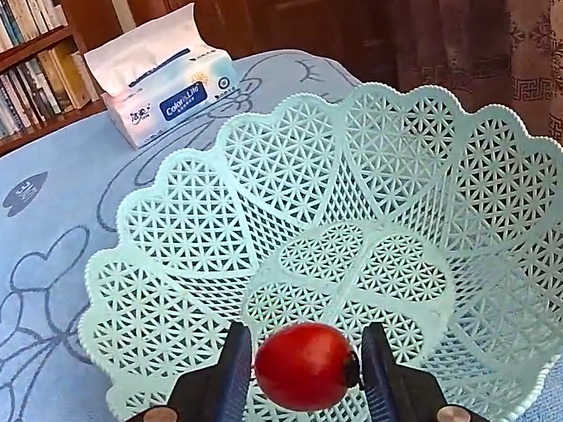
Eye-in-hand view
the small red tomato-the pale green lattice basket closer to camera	The small red tomato.
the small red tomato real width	27 mm.
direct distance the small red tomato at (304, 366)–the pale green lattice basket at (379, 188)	154 mm.
